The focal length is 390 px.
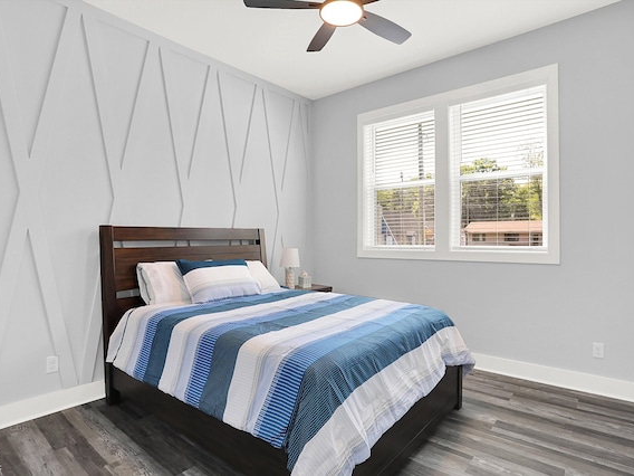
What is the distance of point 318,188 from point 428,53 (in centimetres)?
195

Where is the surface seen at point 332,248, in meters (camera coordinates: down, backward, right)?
(0.13, -4.67, 0.18)

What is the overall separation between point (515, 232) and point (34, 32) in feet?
13.0

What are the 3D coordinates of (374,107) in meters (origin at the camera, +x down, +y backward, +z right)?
(-1.44, -4.26, 0.64)

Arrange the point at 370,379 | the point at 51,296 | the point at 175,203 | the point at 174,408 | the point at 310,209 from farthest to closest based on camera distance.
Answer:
the point at 310,209
the point at 175,203
the point at 51,296
the point at 174,408
the point at 370,379

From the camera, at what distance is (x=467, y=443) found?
7.31 feet

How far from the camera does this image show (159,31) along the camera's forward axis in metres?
3.25

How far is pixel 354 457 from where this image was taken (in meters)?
1.56

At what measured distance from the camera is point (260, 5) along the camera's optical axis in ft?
7.25

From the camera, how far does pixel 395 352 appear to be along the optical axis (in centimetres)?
202

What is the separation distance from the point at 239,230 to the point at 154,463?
2256 mm

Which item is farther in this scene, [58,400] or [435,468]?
[58,400]

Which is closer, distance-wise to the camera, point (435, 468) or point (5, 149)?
point (435, 468)

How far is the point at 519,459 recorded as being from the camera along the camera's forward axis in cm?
205

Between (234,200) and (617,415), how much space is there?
3547mm

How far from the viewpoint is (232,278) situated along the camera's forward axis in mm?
3204

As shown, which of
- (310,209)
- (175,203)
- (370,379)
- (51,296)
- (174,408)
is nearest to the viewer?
(370,379)

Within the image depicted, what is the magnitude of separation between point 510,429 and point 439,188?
217 cm

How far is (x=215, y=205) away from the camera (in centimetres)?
379

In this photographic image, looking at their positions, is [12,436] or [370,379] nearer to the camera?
[370,379]

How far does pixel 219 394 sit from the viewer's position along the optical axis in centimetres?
191

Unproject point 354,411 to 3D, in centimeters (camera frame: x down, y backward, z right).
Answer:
(74, -164, 16)

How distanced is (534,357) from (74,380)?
11.8 feet
